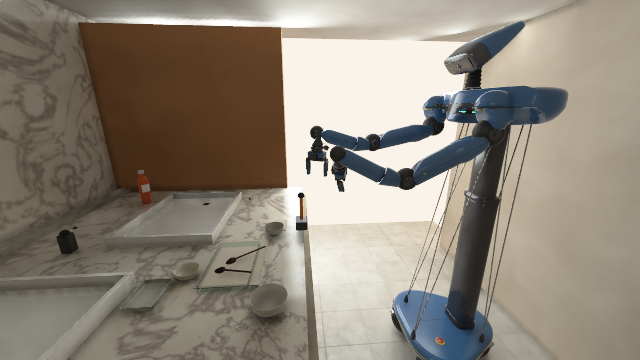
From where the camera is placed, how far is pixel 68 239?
1.098 meters

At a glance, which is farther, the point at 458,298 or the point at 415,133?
the point at 458,298

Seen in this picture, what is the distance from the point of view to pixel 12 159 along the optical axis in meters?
1.226

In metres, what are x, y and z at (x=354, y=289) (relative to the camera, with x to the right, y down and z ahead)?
(0.301, 0.955, 2.190)

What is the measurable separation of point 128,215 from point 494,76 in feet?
9.199

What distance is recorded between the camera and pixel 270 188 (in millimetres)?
2016

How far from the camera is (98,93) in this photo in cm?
172.9

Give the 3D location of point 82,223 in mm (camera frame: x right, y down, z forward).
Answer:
(-1332, 244, 1408)

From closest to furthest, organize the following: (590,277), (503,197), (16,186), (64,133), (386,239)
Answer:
(16,186), (590,277), (64,133), (503,197), (386,239)

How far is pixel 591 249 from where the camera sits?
136.7 centimetres

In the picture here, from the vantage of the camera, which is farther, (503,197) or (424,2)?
(503,197)

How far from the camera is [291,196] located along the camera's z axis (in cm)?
183.6

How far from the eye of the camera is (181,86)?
1.759 m

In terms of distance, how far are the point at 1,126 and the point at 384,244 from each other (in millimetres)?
3007

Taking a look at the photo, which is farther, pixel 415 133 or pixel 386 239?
pixel 386 239

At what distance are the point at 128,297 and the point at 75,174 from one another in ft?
3.954

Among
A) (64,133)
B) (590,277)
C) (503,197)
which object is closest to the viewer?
(590,277)

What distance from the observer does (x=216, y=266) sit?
1.014 meters

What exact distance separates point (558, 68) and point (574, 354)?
5.557ft

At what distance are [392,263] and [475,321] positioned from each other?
41.14 inches

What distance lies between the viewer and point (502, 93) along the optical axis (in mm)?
933

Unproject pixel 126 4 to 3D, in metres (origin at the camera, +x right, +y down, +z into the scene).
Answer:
(-1.124, -1.020, 1.459)

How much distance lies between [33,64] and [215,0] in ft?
3.339
